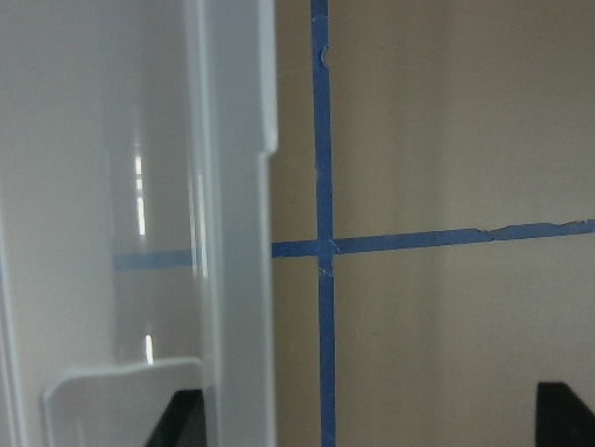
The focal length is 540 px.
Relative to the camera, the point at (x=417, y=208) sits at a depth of 34.3 cm.
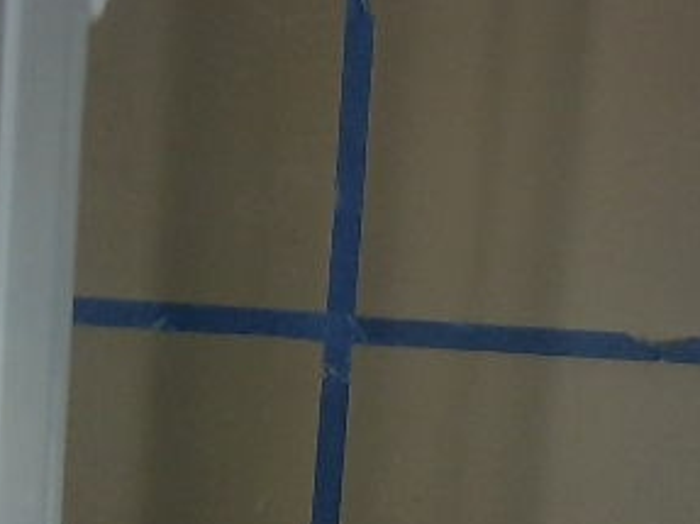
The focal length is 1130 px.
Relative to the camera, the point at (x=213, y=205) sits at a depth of 39.2 cm.
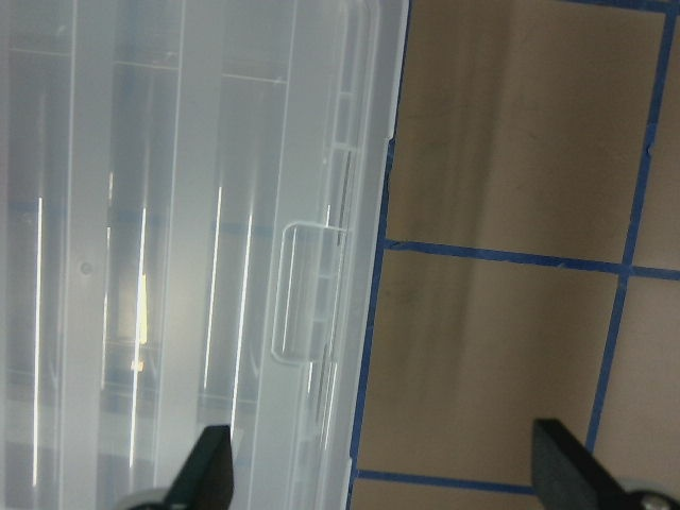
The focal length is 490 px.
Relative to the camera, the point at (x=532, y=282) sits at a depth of 47.4 cm.
